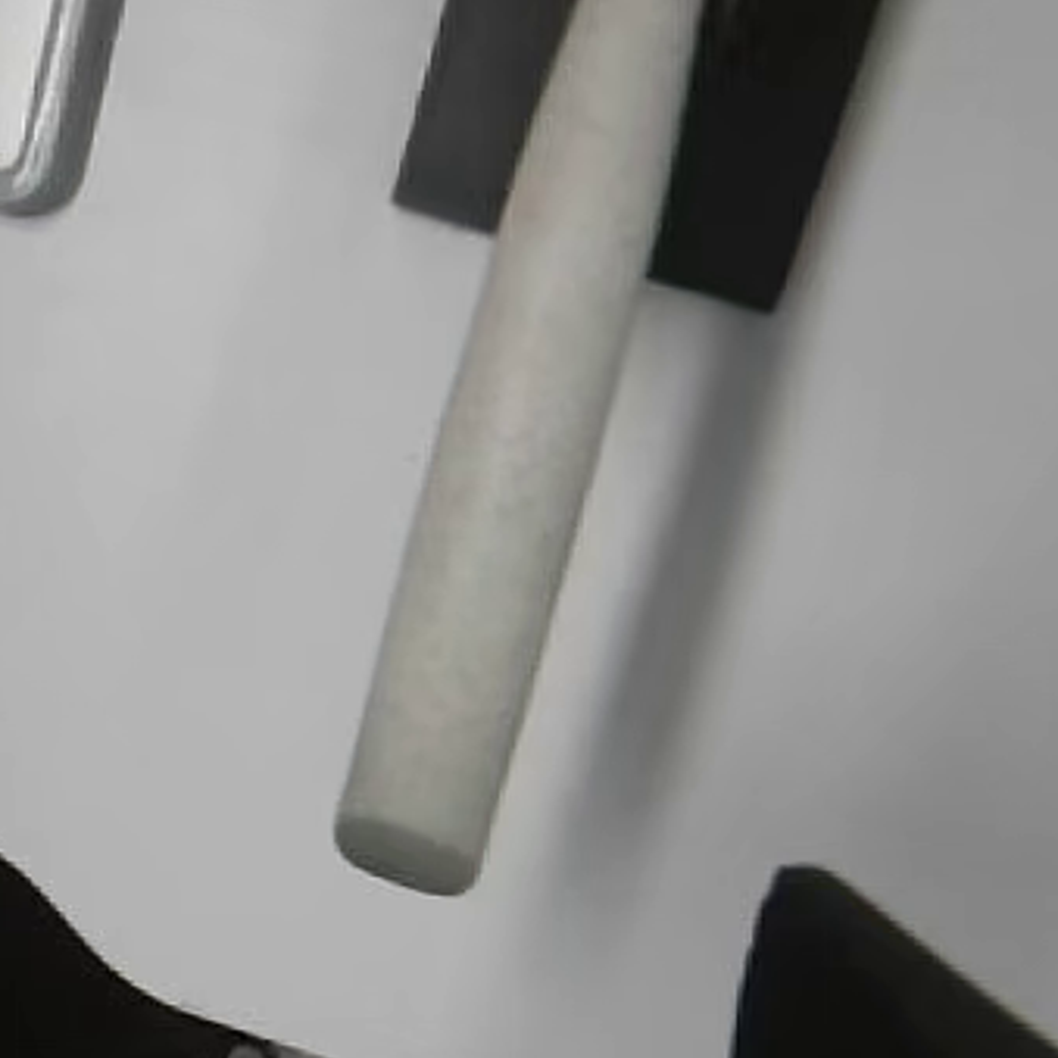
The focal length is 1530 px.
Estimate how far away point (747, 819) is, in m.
0.331
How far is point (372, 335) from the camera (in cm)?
31.9
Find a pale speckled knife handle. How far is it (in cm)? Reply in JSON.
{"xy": [575, 238], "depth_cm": 16.9}
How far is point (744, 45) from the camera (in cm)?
29.4
